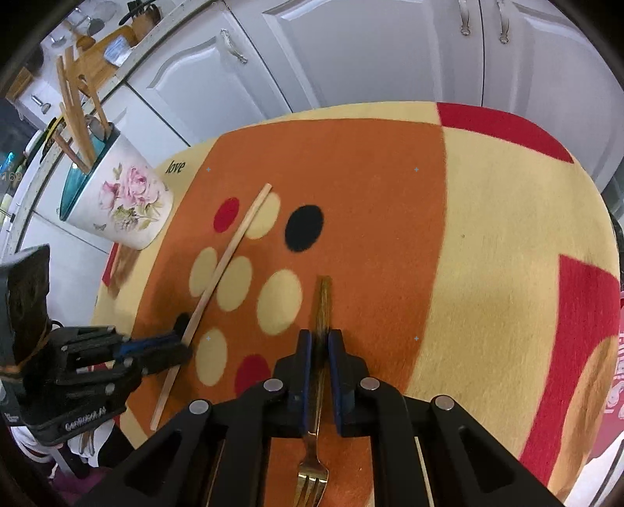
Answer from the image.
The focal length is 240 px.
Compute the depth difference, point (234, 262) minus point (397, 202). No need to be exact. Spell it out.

thirty millimetres

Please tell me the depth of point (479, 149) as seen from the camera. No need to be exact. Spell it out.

one hundred thirty-one millimetres

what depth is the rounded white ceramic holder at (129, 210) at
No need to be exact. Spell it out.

one hundred eighty-nine millimetres

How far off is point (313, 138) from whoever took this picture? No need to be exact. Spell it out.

one hundred ninety-one millimetres

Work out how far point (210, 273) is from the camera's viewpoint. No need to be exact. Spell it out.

one hundred seventy-nine millimetres

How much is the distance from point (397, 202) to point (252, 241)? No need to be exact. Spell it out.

one hundred six millimetres

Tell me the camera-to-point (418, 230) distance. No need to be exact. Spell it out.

one hundred thirty-one millimetres

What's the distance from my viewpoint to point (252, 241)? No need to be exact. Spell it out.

one hundred seventy-three millimetres

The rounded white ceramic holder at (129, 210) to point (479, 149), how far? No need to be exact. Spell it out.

three hundred twenty-four millimetres

